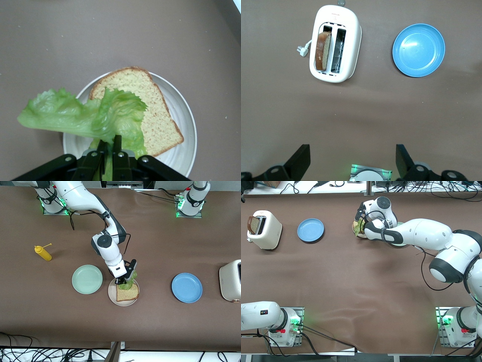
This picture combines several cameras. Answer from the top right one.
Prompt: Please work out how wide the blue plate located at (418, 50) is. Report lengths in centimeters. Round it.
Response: Roughly 20 cm

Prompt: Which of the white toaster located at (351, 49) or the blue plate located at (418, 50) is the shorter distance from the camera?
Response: The white toaster

